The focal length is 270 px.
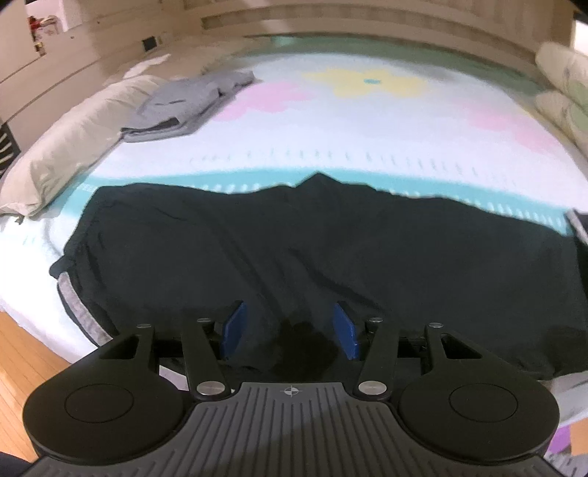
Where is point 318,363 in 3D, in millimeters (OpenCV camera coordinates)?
(17, 80, 175)

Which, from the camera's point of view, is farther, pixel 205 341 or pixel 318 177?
pixel 318 177

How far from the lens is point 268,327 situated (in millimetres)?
193

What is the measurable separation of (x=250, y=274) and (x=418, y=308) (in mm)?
140

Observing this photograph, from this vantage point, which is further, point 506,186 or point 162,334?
point 506,186

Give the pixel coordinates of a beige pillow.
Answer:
(66,146)

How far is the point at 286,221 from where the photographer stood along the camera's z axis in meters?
0.258

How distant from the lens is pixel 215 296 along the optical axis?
8.21 inches

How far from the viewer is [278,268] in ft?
0.740

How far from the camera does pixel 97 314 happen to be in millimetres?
197

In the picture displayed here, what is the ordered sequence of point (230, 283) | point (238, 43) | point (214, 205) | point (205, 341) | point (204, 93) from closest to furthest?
point (205, 341) < point (230, 283) < point (214, 205) < point (204, 93) < point (238, 43)

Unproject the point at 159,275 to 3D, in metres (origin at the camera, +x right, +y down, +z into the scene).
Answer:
(-0.118, 0.025, 0.221)

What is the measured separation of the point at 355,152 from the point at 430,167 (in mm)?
113

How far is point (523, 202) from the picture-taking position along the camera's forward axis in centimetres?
28.8

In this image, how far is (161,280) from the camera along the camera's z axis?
217 millimetres

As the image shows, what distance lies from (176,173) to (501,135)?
624 millimetres

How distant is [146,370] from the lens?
63 millimetres

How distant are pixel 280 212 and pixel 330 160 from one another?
143mm

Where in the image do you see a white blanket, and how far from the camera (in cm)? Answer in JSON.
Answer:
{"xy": [368, 146], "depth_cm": 38.3}
